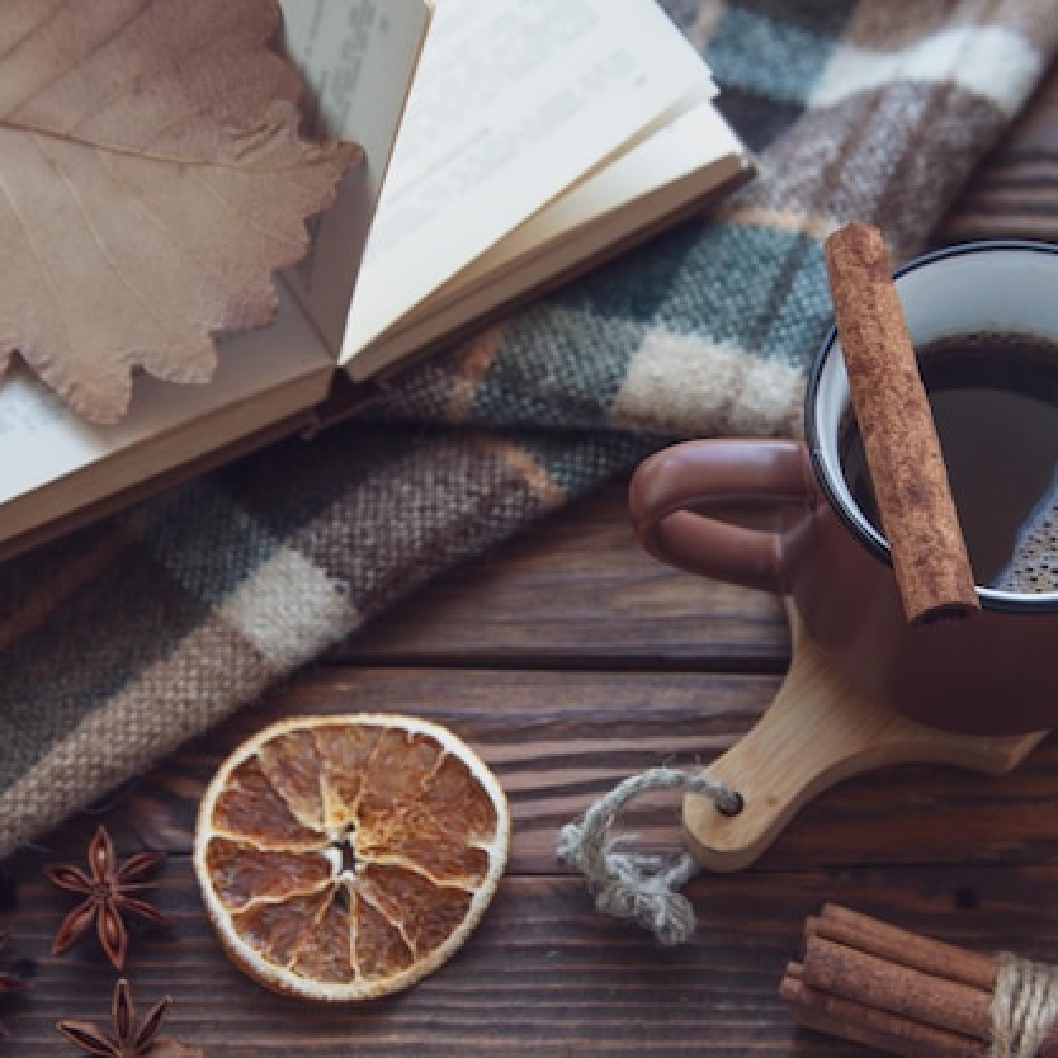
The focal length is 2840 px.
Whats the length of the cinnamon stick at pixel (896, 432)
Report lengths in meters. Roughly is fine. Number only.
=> 0.08
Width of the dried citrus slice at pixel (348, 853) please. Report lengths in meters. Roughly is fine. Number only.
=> 0.07
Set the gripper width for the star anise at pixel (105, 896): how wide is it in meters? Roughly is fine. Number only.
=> 0.03
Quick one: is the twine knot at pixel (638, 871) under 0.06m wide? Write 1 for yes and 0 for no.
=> 1
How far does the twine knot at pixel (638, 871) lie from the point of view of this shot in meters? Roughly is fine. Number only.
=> 0.61
